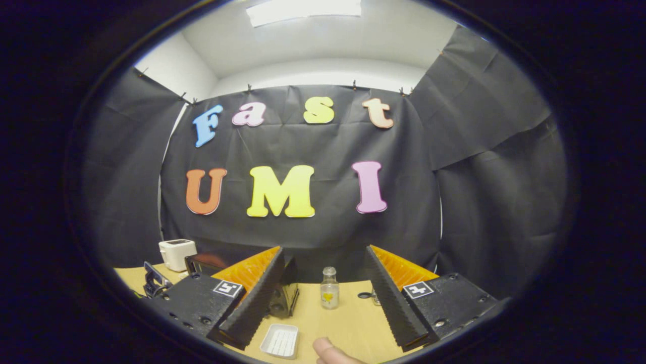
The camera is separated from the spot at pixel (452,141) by 63 cm.
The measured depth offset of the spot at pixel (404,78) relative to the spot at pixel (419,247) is 81 cm.
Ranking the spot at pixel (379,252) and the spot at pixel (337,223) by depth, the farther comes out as the spot at pixel (337,223).
